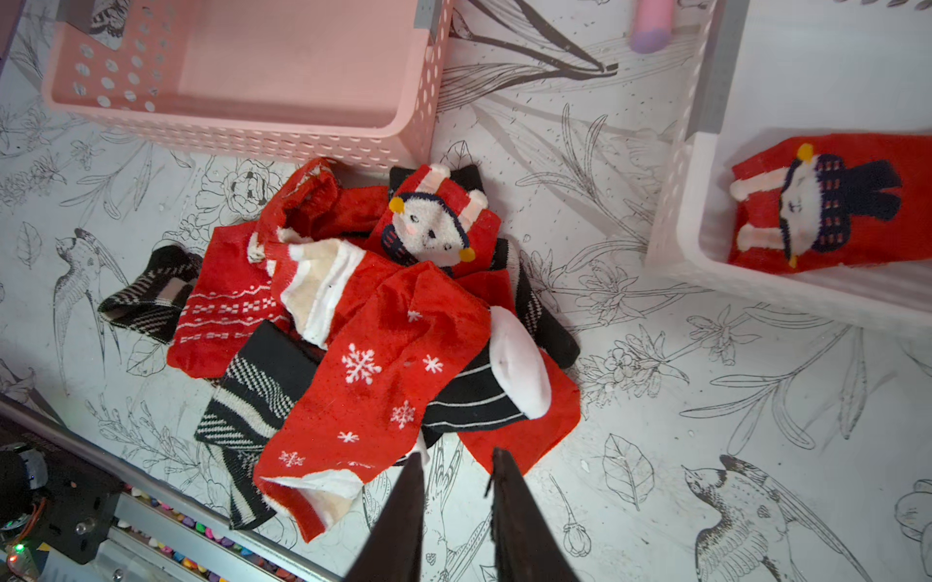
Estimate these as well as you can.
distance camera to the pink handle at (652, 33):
0.236 m
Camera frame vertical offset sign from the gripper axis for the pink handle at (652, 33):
Up
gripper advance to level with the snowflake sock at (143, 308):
0.156 m
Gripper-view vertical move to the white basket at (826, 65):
Up
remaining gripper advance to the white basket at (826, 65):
0.209 m
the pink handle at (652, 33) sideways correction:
Right: 0.139 m
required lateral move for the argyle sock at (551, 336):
Right
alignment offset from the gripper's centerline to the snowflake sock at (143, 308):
Left: 0.247 m; down: 0.041 m
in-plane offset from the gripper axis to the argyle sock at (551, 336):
Right: 0.065 m; down: 0.045 m
